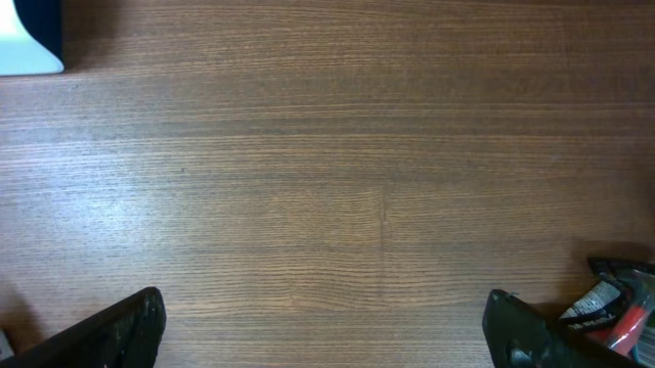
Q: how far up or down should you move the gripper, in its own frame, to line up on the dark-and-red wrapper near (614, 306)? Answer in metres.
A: It's 0.134 meters down.
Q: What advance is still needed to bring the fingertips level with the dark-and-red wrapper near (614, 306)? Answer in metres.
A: I'd say 0.135 meters.
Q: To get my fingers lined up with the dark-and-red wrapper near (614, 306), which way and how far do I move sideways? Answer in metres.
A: For the dark-and-red wrapper near (614, 306): 0.239 meters to the right.
